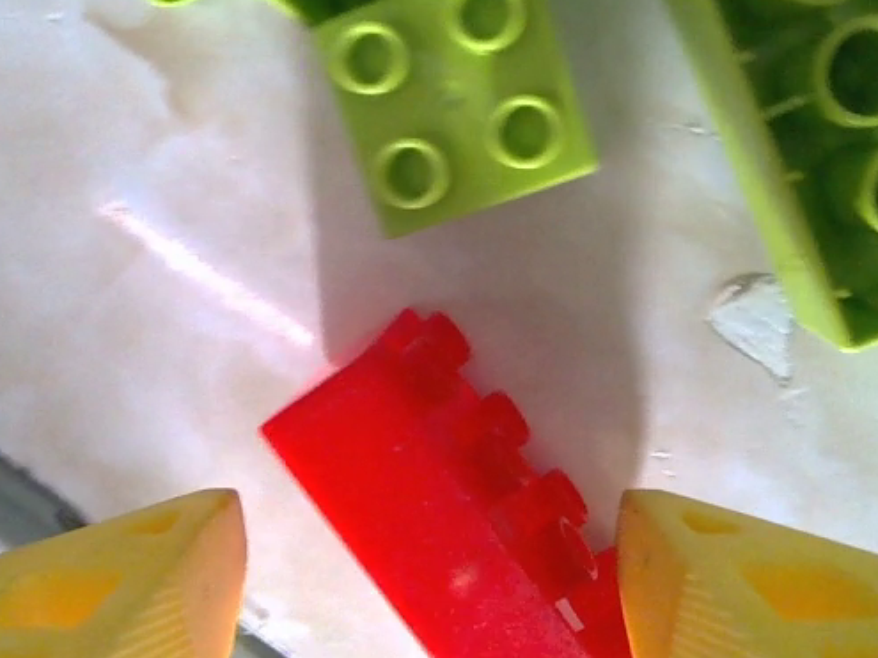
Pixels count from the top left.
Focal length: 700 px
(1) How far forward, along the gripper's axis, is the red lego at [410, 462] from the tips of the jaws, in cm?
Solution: 0.5 cm.
